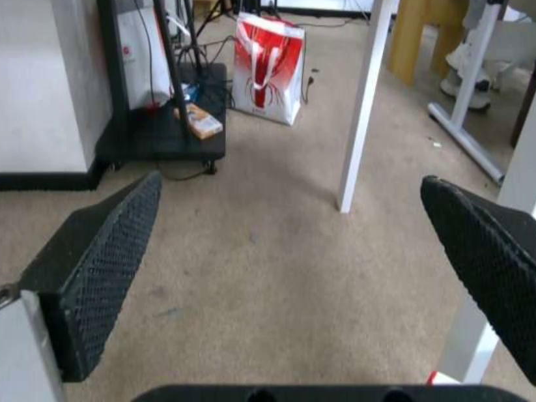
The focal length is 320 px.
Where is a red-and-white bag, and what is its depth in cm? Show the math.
Position in the image: (269, 44)
Edges: (234, 66), (302, 72)
Size in the image = sqrt((302 - 234)**2 + (72 - 66)**2) = 68 px
True size ~ 28.8 cm
Depth = focal length * true size / size in the image = 320 * 28.8 / 68 = 135.5 cm
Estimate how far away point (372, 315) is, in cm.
73.8
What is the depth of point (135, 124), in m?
1.12
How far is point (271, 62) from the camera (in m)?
1.28
